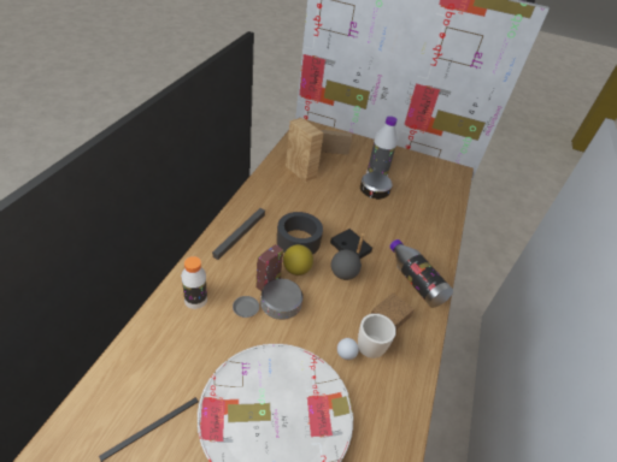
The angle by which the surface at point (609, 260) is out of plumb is 0 deg.
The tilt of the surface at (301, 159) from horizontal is 90 deg.
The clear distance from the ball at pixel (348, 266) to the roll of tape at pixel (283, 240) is 0.05 meters.
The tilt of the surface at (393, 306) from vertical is 90 deg.
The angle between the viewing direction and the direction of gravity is 47 deg.
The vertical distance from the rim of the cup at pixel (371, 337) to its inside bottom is 0.06 meters.
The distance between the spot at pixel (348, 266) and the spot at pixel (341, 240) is 0.12 meters.
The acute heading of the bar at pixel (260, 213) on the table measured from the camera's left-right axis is 60 deg.
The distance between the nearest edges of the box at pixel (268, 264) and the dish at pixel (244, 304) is 0.03 meters.
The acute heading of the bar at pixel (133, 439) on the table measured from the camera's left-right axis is 38 deg.
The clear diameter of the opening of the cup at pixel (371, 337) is 0.06 meters.
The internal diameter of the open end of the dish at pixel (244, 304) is 0.05 meters.
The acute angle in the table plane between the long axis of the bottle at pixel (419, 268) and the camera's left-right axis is 63 deg.
